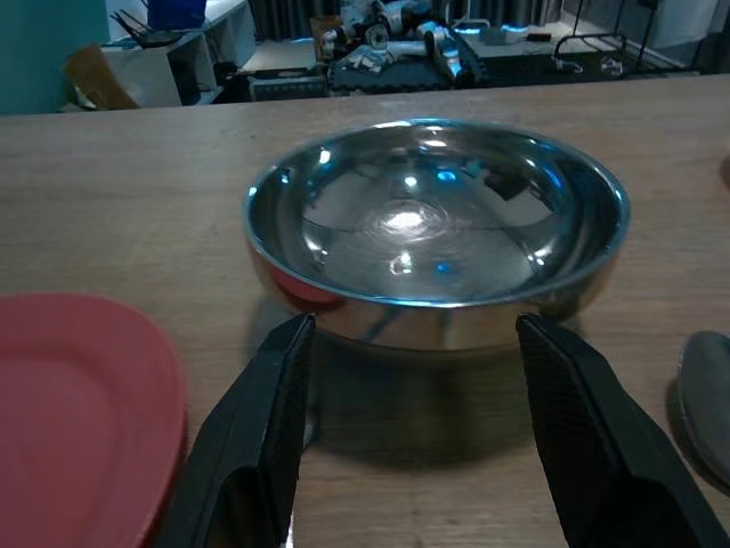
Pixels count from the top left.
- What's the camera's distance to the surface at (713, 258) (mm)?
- 237 mm
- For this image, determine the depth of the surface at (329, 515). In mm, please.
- 146 mm
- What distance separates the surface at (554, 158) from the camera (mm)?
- 224 mm
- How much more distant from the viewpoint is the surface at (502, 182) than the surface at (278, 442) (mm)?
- 171 mm
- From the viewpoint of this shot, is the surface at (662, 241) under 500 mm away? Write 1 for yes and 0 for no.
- 1
